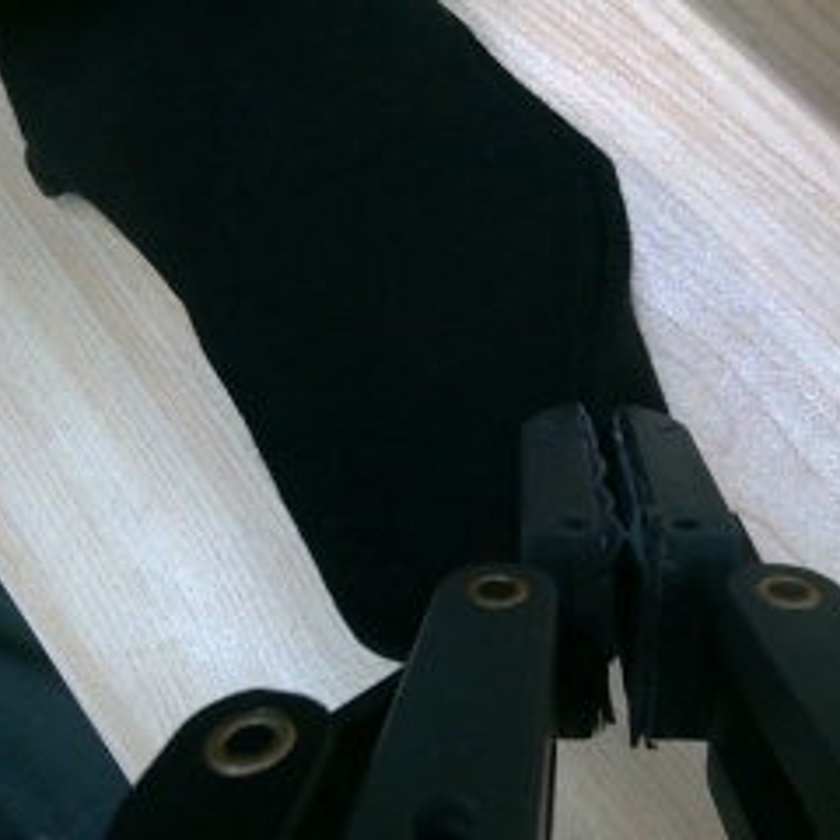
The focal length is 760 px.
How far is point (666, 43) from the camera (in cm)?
15.0
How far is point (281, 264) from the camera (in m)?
0.151
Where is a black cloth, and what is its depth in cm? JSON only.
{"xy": [369, 204], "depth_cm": 14.8}
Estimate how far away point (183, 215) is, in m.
0.161
